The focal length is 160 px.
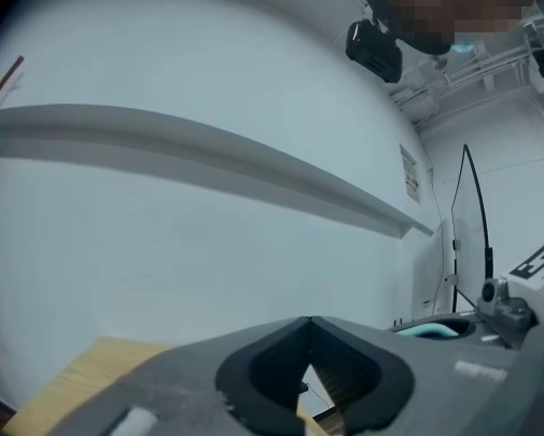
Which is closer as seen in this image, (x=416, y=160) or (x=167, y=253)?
(x=167, y=253)

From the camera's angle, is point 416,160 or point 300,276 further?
point 416,160

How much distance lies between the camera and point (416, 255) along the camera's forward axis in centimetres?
100.8

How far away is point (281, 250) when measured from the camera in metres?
0.688

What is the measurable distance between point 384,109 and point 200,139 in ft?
5.310

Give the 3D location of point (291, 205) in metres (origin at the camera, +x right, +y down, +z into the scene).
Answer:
(0.089, -0.058, 0.752)

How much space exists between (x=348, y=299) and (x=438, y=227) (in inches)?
60.42

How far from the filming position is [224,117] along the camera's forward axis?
536mm

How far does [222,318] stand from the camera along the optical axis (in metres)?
0.539

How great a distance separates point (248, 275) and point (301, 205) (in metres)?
0.400

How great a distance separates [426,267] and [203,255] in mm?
1773

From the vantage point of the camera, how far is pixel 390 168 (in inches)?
37.70

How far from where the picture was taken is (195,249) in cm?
56.4

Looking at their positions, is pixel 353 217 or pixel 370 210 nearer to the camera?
pixel 353 217

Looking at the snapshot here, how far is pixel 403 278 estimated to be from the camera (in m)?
0.993

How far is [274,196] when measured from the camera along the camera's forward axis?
72.8cm

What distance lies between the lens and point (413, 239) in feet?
3.371

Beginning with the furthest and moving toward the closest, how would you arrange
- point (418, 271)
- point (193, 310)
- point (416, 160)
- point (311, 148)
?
point (416, 160), point (418, 271), point (311, 148), point (193, 310)

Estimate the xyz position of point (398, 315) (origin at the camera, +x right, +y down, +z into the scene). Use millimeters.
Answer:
(988, 786, 923)

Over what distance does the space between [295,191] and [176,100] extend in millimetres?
606

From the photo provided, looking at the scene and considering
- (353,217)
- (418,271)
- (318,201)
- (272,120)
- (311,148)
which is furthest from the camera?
(418,271)

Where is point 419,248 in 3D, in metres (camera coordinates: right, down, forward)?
(1.285, 0.253, 1.055)

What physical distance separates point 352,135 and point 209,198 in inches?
32.90
